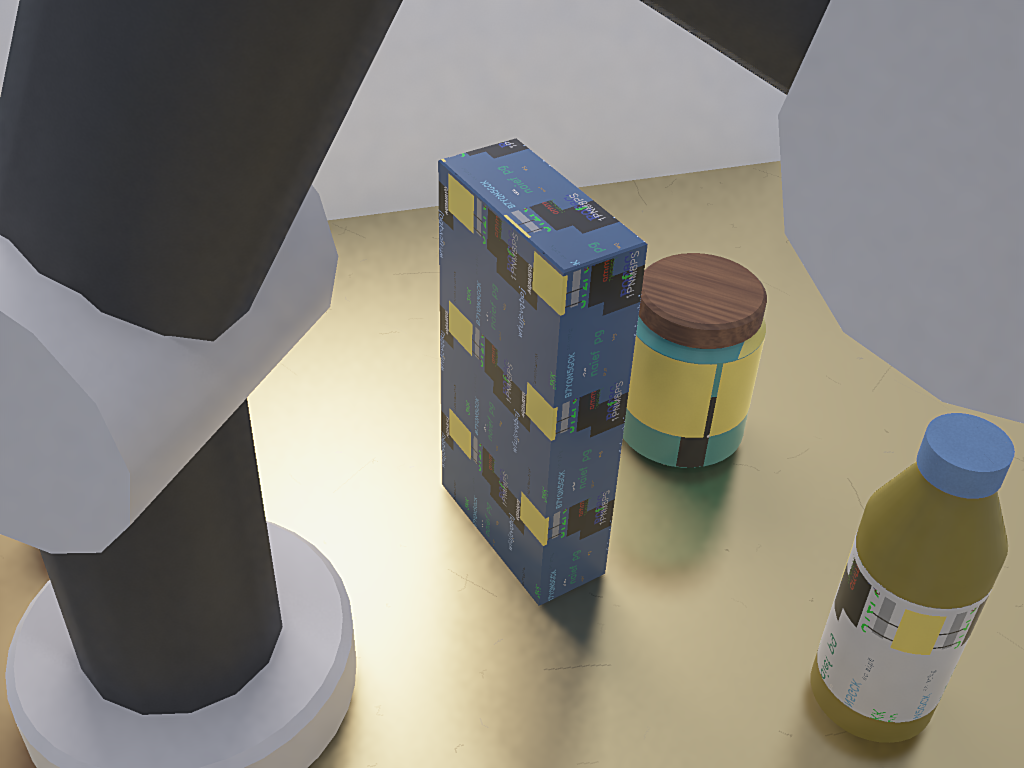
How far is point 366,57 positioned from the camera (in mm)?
272

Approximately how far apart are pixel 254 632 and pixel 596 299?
7.12 inches

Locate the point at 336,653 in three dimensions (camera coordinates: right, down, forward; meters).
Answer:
(-0.070, 0.108, 0.466)

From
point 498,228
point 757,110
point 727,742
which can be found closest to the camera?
point 498,228

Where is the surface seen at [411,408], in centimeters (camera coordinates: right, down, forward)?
(-5.4, 1.3, 63.0)

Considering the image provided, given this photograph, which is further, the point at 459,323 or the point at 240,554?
the point at 459,323

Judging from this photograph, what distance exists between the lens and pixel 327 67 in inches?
10.15

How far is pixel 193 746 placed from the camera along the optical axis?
0.43 metres

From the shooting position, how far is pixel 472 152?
0.47 m

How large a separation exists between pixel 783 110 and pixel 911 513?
25.6 cm

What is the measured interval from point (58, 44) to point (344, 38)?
6.3 cm

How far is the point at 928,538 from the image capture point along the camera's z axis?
16.30 inches

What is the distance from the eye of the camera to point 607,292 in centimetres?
42.9

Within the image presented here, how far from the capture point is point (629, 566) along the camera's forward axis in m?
0.55

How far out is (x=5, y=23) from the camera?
63.1cm

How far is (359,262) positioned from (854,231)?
0.55m

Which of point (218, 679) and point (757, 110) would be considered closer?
point (218, 679)
